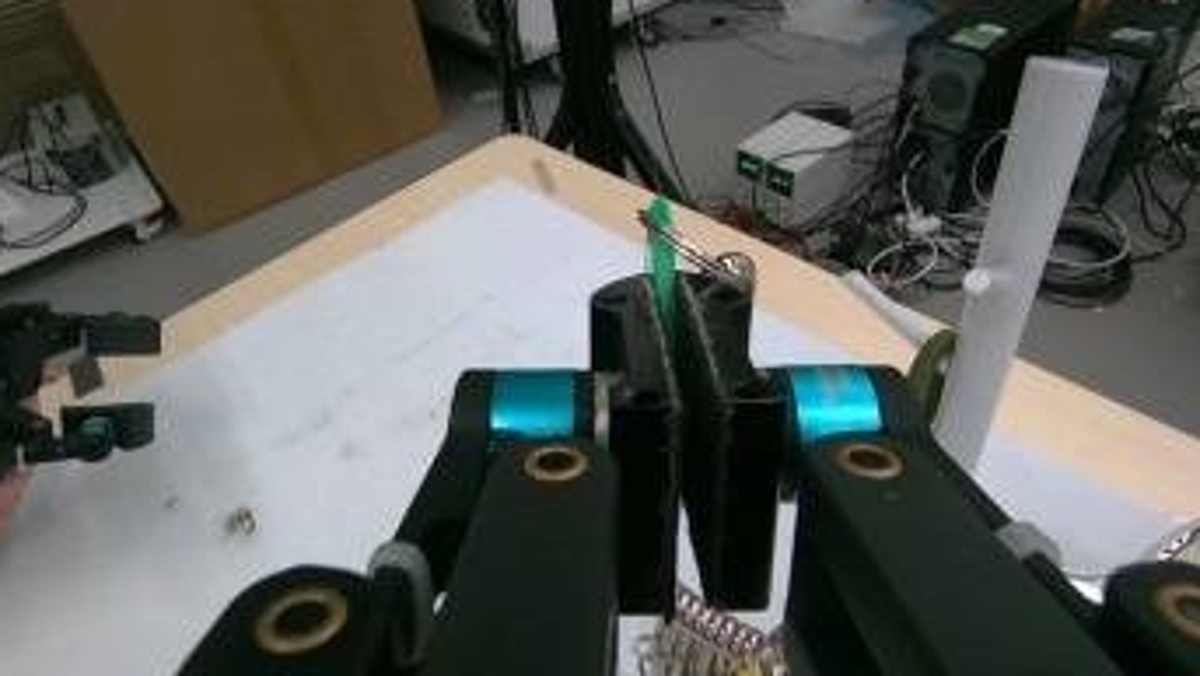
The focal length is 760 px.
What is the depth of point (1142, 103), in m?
1.399
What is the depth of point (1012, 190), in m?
0.225
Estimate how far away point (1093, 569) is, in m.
0.358
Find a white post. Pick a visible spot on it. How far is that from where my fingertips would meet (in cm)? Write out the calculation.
Where the fingertips would meet: pixel (644, 355), depth ≈ 11.2 cm
White post: pixel (1061, 92), depth ≈ 20.0 cm
Ahead = object depth - fingertip depth = 20.0 - 11.2 = 8.8 cm
Right of the fingertips ≈ 11.8 cm
Down from the fingertips ≈ -6.4 cm
Distance = sqrt(ahead^2 + right^2 + down^2) = sqrt(8.8^2 + 11.8^2 + (-6.4)^2) = 16.1 cm
